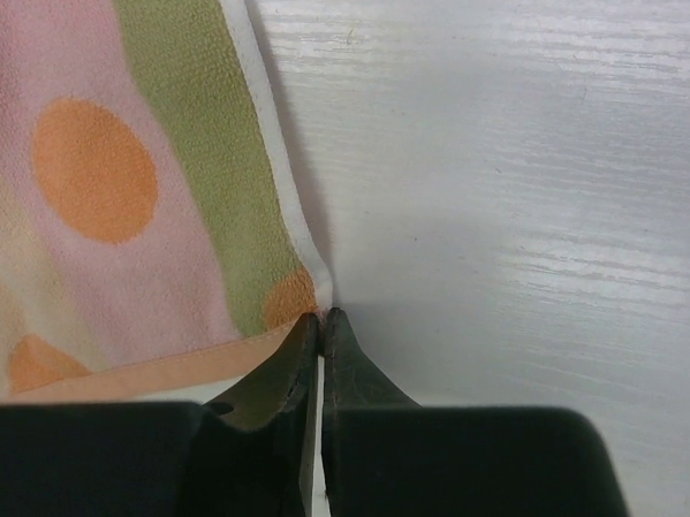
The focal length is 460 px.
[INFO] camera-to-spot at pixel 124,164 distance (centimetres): 13.9
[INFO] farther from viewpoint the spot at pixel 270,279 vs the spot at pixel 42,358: spot at pixel 42,358
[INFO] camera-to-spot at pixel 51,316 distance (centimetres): 16.4
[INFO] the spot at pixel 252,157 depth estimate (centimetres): 13.2
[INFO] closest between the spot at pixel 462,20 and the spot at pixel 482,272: spot at pixel 462,20
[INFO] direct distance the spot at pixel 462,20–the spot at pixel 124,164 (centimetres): 10.5
